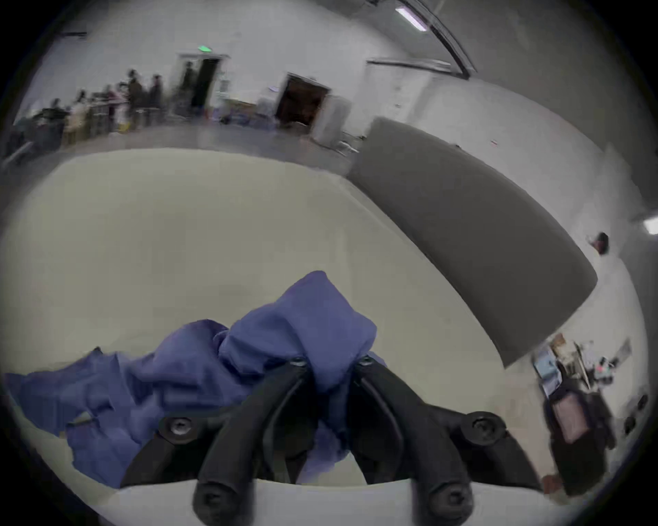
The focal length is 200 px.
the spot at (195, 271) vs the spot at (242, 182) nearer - The spot at (195, 271)
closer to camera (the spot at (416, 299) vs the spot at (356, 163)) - The spot at (416, 299)
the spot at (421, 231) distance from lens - 841 mm
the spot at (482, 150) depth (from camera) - 4279 mm
